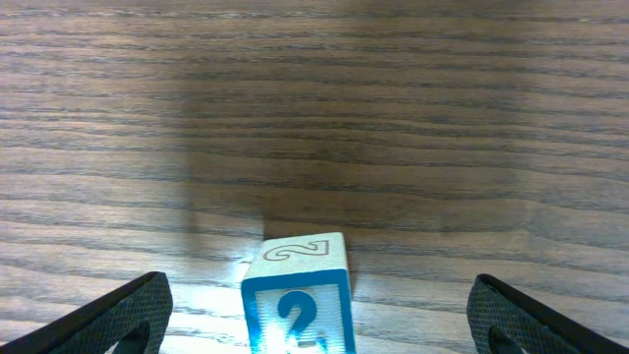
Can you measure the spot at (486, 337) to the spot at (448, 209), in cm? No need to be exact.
Straight line: 4 centimetres.
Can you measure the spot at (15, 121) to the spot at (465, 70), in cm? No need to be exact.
Straight line: 16 centimetres.
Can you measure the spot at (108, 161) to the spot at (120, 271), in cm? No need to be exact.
Straight line: 4 centimetres.
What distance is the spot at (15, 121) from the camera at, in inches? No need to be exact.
Roughly 4 inches from the viewpoint.
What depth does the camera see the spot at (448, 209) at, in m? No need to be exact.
It's about 0.11 metres away.
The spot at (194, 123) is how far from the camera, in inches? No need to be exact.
Maybe 4 inches.
